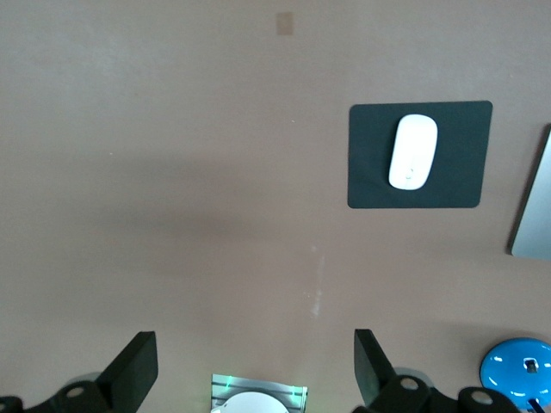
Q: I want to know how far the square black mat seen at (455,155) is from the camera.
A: 50.6 cm
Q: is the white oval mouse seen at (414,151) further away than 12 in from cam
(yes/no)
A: yes
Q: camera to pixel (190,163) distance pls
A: 54.9 cm
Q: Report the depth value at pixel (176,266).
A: 60.7 cm
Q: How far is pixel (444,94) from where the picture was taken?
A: 48.5 cm
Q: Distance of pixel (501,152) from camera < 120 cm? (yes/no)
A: yes
